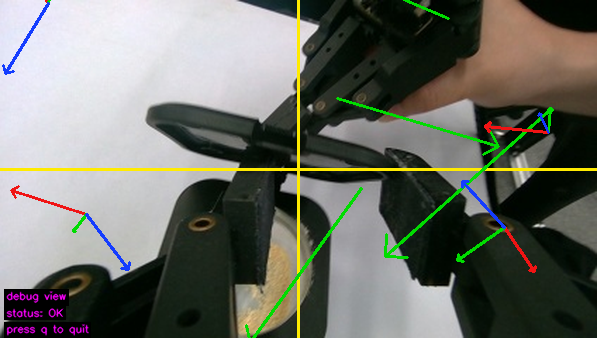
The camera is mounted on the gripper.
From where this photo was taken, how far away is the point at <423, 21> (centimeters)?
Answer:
13.7
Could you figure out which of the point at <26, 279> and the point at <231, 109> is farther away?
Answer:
point at <231, 109>
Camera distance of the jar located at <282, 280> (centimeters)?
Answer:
20.6
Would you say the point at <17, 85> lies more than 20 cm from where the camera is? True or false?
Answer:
true
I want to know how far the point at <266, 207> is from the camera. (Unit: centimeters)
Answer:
8.8
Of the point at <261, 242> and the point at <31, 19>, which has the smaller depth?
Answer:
point at <261, 242>
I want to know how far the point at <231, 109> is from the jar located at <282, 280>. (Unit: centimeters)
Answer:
15.4
